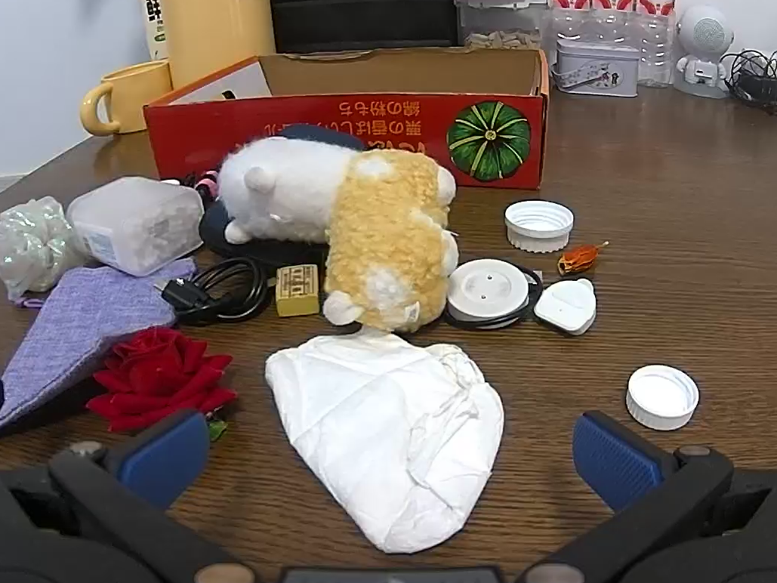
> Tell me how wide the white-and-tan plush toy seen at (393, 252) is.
About 57 mm across.
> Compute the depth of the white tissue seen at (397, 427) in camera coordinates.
Approximately 199 mm.
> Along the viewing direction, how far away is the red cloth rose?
Around 201 mm.
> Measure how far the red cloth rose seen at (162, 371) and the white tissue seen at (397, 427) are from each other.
Straight line: 91 mm.
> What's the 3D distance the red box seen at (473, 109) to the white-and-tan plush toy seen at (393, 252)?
Best guess: 183 mm.
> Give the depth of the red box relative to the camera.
374 mm.
